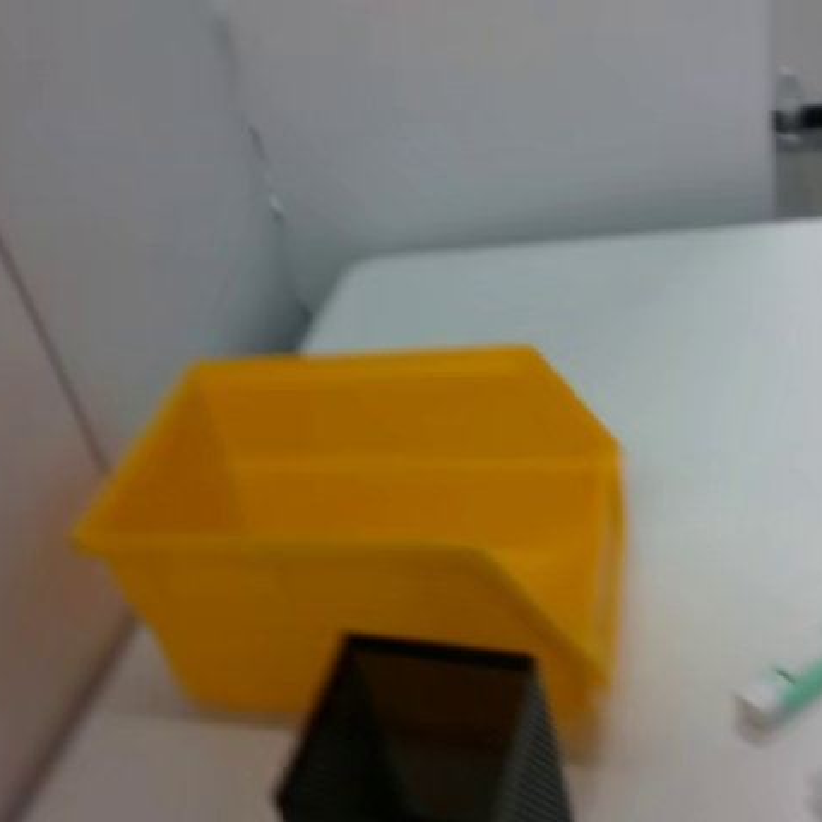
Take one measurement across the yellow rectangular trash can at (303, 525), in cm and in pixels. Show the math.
Real span ≈ 24.5 cm
Edge pixels: (85, 517), (622, 537)
Span in pixels = √((622 - 85)² + (537 - 517)²) = 537 px
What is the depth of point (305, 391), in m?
0.528
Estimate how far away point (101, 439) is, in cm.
57.8
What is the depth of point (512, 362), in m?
0.485
